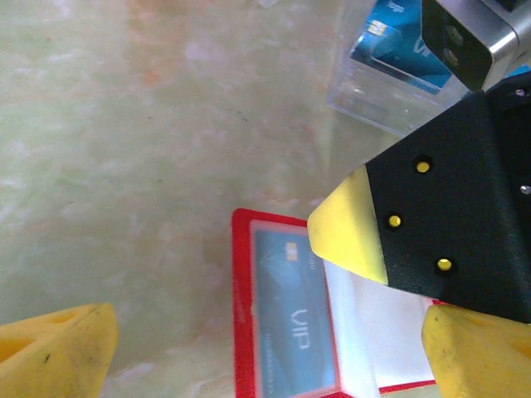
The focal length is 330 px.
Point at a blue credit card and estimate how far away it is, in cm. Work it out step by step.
Pixel: (297, 350)
Edge pixels: (258, 313), (329, 311)
Span in the image = sqrt((329 - 258)^2 + (313 - 311)^2) = 71 px
Real span ≈ 4.5 cm
Depth = focal length * real span / span in the image = 330 * 4.5 / 71 = 20.9 cm
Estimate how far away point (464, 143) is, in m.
0.09
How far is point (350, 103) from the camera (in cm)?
28.0
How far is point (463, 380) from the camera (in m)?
0.08
